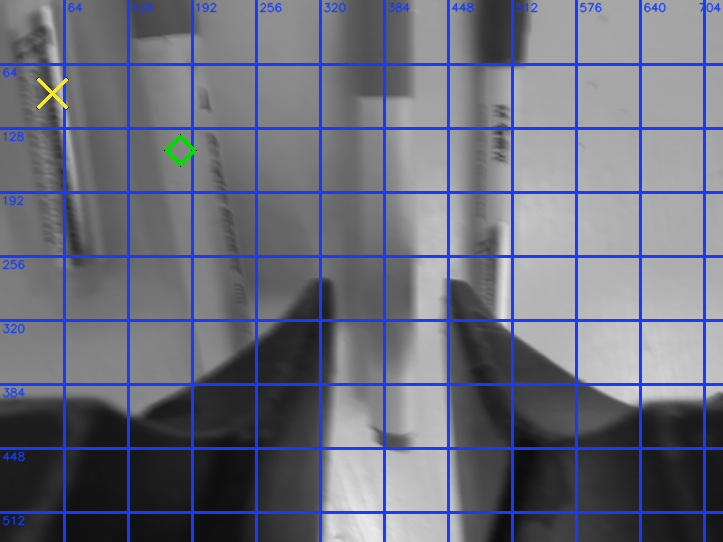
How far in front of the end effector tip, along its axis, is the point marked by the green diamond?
11 mm
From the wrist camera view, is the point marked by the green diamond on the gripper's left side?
yes
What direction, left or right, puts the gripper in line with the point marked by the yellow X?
left
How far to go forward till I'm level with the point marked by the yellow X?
10 mm
